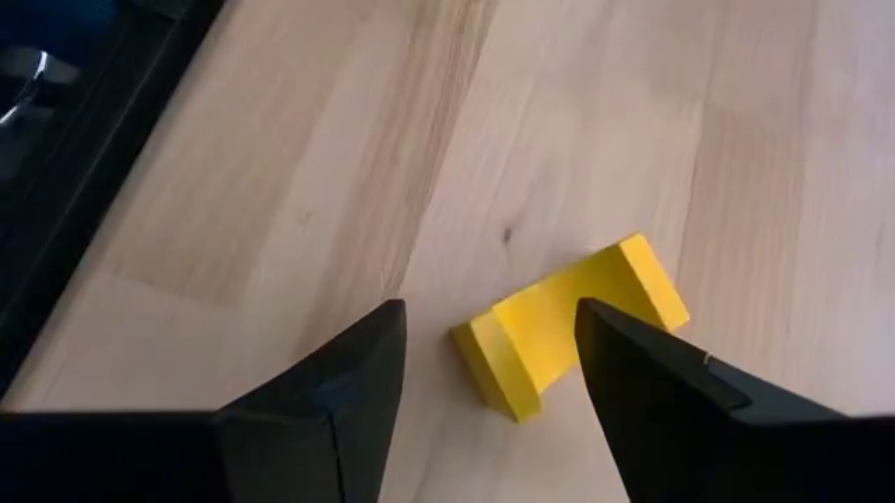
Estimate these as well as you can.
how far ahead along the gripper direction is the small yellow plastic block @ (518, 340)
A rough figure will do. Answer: 2 cm
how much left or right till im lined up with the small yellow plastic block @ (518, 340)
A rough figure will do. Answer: right 1 cm
